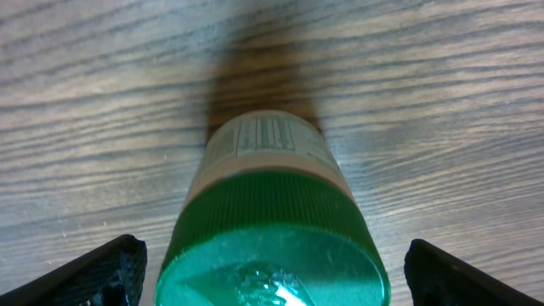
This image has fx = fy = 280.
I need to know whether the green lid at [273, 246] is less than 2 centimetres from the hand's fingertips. no
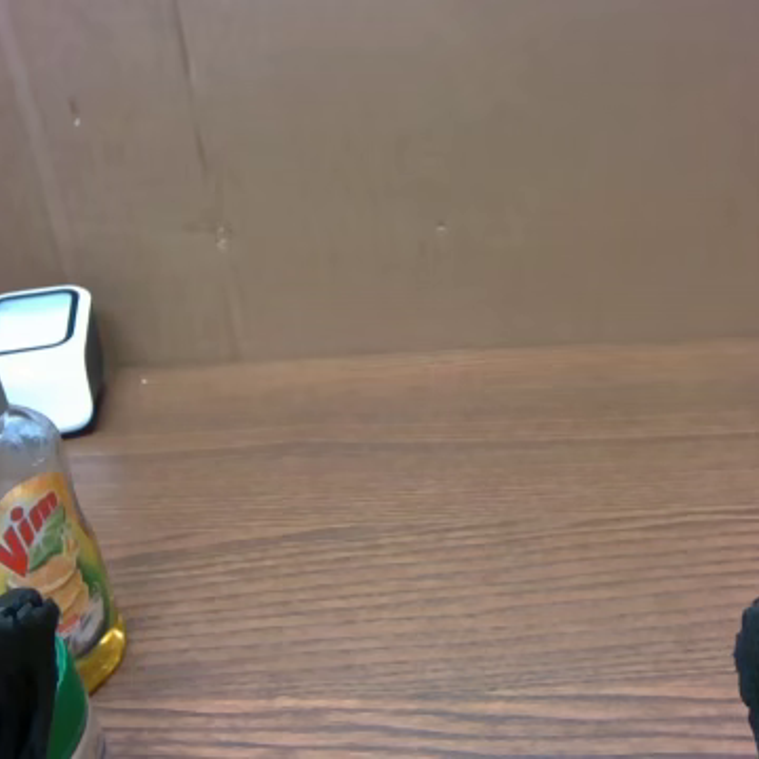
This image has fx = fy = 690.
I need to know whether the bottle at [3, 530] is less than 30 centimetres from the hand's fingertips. yes
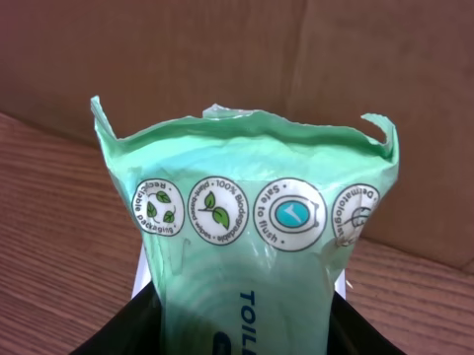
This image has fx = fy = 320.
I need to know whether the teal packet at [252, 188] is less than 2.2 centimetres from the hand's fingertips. no
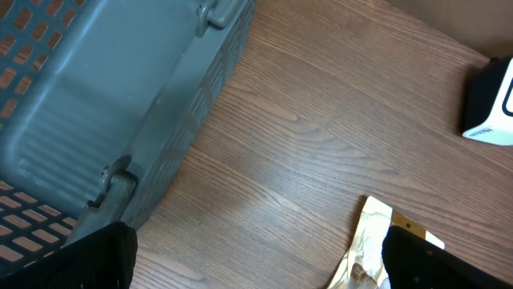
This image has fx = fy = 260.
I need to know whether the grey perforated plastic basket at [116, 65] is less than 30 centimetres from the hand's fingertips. no
